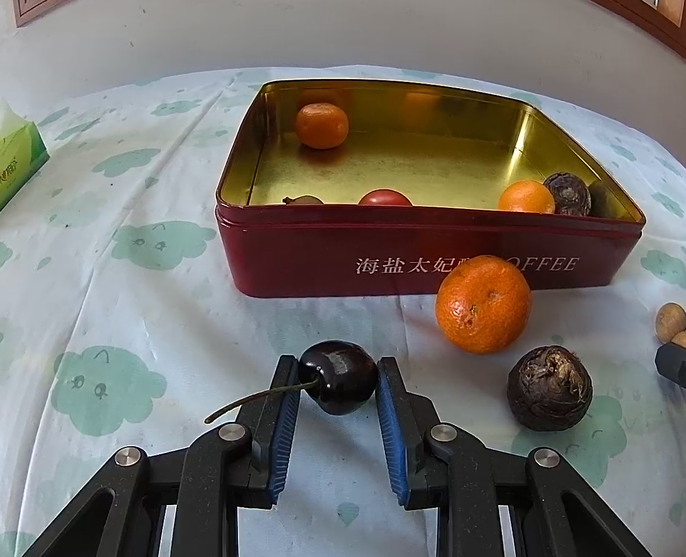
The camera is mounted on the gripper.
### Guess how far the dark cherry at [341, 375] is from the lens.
approximately 4.2 in

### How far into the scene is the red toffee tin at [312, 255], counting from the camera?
approximately 5.7 in

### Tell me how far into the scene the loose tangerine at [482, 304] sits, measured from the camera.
approximately 5.0 in

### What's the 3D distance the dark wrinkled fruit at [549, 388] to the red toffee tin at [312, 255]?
approximately 4.3 in

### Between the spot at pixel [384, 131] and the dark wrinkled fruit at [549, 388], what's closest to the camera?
the dark wrinkled fruit at [549, 388]

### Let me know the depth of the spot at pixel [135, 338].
approximately 5.5 in

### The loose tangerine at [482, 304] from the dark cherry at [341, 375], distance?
approximately 2.5 in

